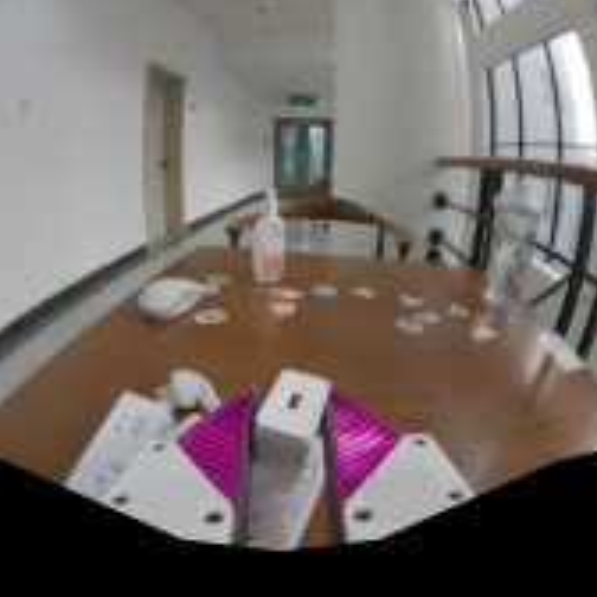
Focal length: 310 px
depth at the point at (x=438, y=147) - 4.5 ft.
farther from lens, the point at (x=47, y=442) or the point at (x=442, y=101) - The point at (x=442, y=101).
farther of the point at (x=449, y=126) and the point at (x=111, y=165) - The point at (x=111, y=165).
